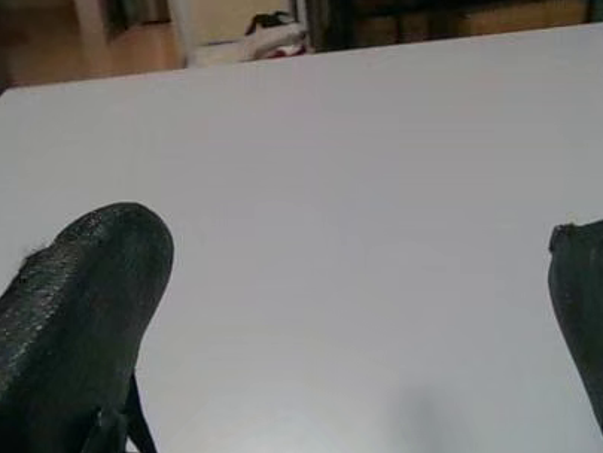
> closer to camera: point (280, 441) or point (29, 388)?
point (29, 388)
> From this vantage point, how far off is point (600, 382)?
roughly 8.8 centimetres
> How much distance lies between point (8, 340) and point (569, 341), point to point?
roughly 8.2 centimetres
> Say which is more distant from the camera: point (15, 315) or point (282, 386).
point (282, 386)
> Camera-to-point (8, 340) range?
roughly 6.5 centimetres
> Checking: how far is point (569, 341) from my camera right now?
roughly 9.9 centimetres
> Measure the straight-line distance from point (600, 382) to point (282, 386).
roughly 18.2 centimetres
